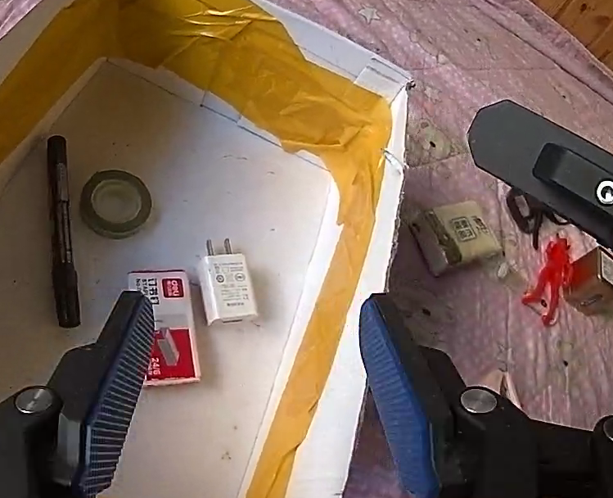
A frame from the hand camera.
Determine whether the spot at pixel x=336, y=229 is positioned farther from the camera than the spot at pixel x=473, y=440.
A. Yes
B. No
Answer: A. Yes
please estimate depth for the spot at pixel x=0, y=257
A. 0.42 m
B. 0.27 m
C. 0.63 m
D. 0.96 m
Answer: B. 0.27 m
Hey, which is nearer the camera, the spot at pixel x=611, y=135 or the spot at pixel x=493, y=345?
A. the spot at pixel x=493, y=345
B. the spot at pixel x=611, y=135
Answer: A. the spot at pixel x=493, y=345
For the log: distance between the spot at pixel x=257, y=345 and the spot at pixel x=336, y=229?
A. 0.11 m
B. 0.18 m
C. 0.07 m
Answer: A. 0.11 m
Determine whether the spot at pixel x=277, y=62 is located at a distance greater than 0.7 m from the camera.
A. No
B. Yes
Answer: A. No
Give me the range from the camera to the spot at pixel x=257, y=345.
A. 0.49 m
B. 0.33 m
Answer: B. 0.33 m
